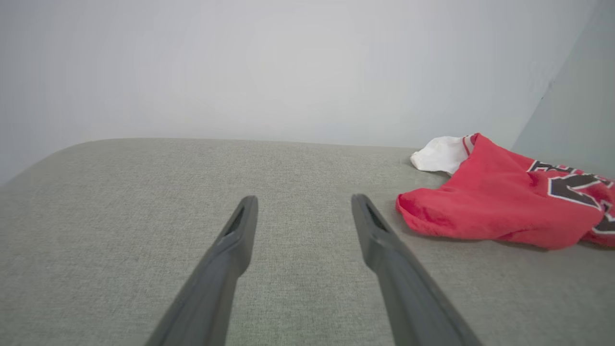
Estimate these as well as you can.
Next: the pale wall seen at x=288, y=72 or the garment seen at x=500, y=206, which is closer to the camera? The garment is closer to the camera.
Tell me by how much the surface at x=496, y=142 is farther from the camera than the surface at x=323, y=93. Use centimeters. Just about 11.5cm.
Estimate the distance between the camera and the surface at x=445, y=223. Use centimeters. The camera is 21.8cm from the surface at x=445, y=223.
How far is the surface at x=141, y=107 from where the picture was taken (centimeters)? Its depth is about 47.1cm.
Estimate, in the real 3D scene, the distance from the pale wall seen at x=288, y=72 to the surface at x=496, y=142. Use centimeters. About 57.3cm.
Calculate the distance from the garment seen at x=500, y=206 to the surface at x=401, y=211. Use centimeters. Close to 9.7cm.
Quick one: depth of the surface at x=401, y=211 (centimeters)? About 23.5cm.
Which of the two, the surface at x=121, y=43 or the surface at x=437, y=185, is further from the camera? The surface at x=121, y=43, it's more distant.
